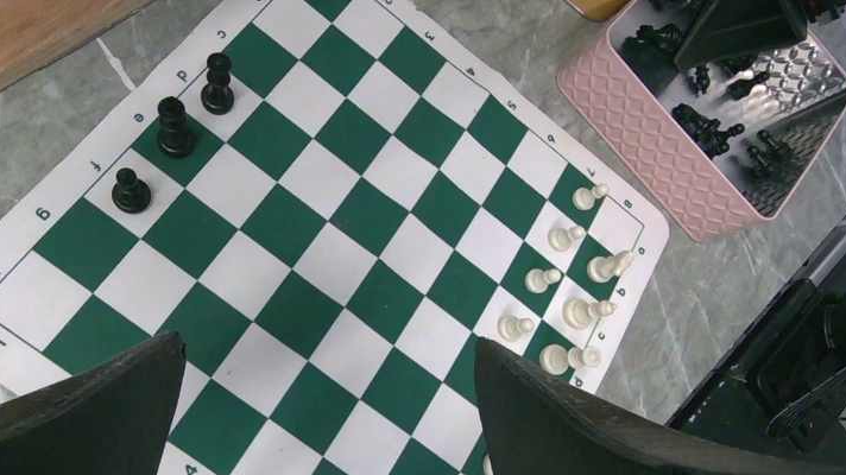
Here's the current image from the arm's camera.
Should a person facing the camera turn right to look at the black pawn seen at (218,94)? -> Yes
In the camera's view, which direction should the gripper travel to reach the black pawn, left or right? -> Left
